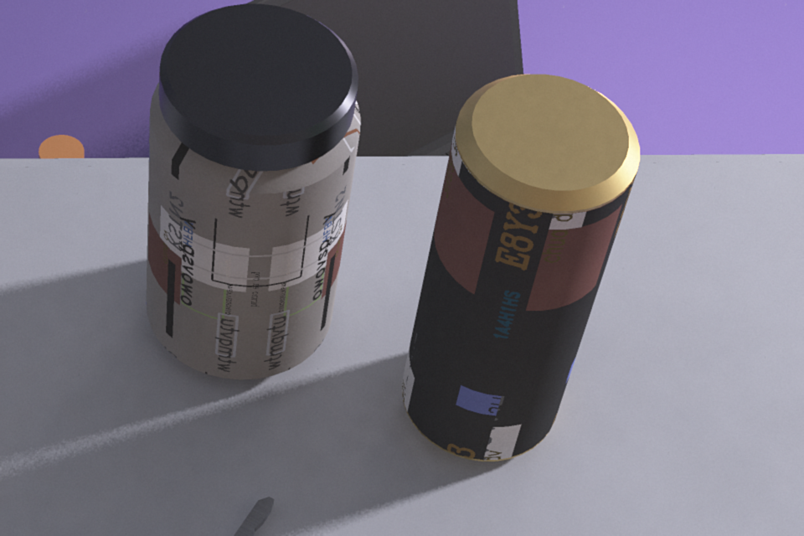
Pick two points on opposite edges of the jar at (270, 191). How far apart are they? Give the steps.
True size ≈ 6.2 cm
Edge pixels: (148, 187), (349, 195)
Size in pixels = √((349 − 148)² + (195 − 187)²) = 201 px
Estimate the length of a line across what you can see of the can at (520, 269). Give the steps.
True size ≈ 5.1 cm
Edge pixels: (431, 240), (595, 294)
Size in pixels = √((595 − 431)² + (294 − 240)²) = 173 px
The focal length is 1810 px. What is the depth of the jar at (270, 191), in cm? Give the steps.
Distance = focal length × true size ÷ size in pixels = 1810 × 6.2 ÷ 201 = 55.8 cm
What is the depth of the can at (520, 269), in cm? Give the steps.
Distance = focal length × true size ÷ size in pixels = 1810 × 5.1 ÷ 173 = 53.4 cm
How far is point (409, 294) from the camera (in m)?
0.64
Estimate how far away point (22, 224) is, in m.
0.64
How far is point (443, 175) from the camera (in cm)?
67.6
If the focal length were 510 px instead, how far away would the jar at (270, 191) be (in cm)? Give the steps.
Distance = focal length × true size ÷ size in pixels = 510 × 6.2 ÷ 201 = 15.7 cm
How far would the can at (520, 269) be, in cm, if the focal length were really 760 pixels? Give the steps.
Distance = focal length × true size ÷ size in pixels = 760 × 5.1 ÷ 173 = 22.4 cm
